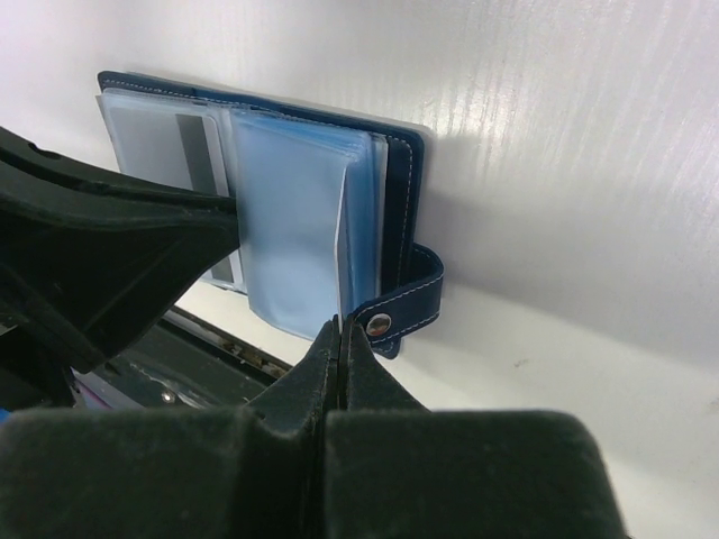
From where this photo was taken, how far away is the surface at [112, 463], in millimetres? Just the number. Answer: 32
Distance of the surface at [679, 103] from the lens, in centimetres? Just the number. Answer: 10.8
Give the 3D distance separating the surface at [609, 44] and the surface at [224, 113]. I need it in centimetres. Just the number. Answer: 13.2
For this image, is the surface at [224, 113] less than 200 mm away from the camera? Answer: yes
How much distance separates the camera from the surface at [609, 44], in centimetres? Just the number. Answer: 11.0
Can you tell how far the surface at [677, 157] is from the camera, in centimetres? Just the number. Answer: 11.4
